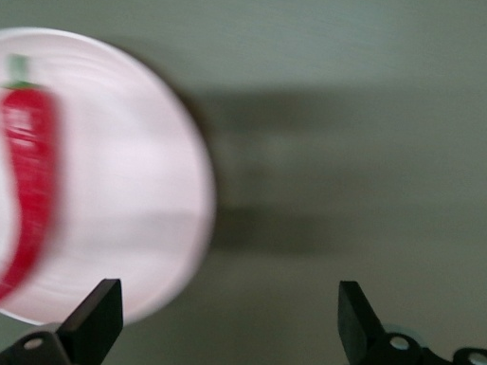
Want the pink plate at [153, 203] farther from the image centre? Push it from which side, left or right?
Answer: right
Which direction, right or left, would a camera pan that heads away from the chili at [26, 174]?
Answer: right
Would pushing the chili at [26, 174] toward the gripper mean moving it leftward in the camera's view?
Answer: no
